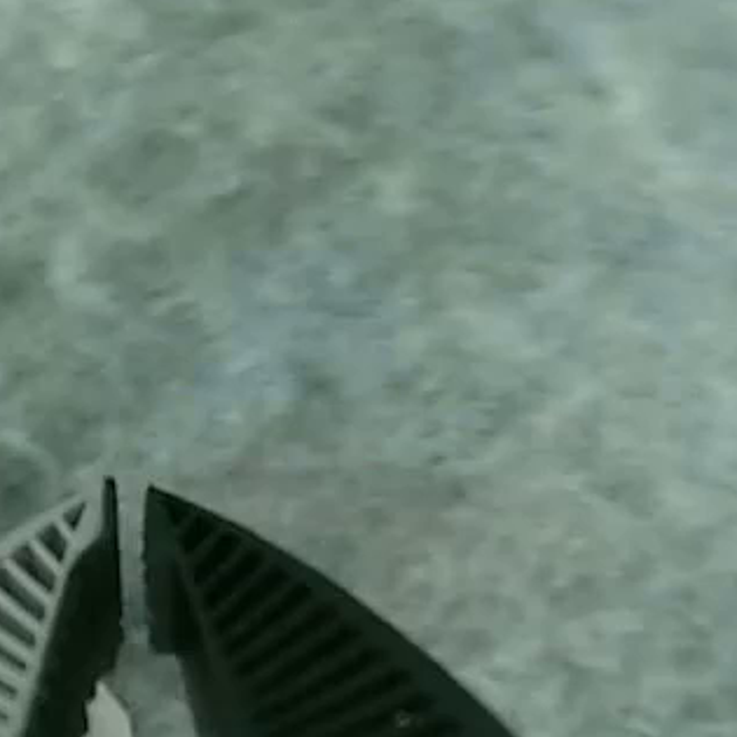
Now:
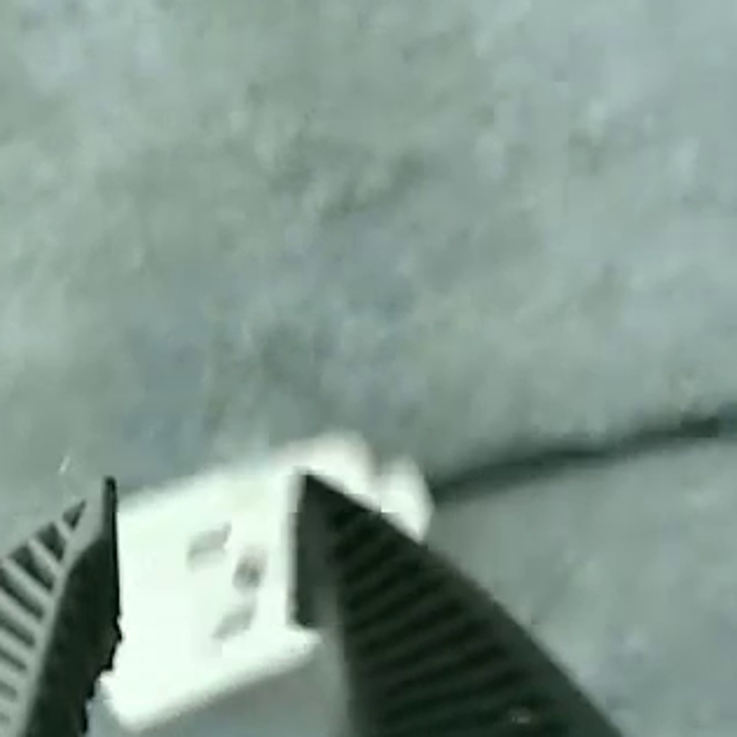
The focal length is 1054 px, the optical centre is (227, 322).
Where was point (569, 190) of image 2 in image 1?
[236, 281]
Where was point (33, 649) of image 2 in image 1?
on the gripper
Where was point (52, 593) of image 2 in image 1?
on the gripper
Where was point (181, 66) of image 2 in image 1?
out of view
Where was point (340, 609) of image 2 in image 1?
on the gripper
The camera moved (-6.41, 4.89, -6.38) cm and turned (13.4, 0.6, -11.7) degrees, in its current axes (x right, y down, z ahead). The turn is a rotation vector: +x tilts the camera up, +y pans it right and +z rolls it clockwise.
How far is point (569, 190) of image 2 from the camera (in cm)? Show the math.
Same point in image 1: (236, 281)
Lens distortion: small
With the camera's turn undone = (236, 281) rotated by (-13.4, -0.6, 11.7) degrees = (208, 530)
Shift in x = 208 - 569 = -361 px
Pixels from centre = 208 - 227 = -19 px
Depth = (focal length * move right - pixels from centre * move ahead) / shift = (1054 * (-6.41) - (-19) * (-6.38)) / (-361) = (-6756.14 - 121.22) / (-361) = -6877.36 / (-361) = 19.1 cm
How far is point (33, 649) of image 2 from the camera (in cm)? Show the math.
Same point in image 1: it moves with the camera, so can't triangulate
Depth ~ 9.6 cm
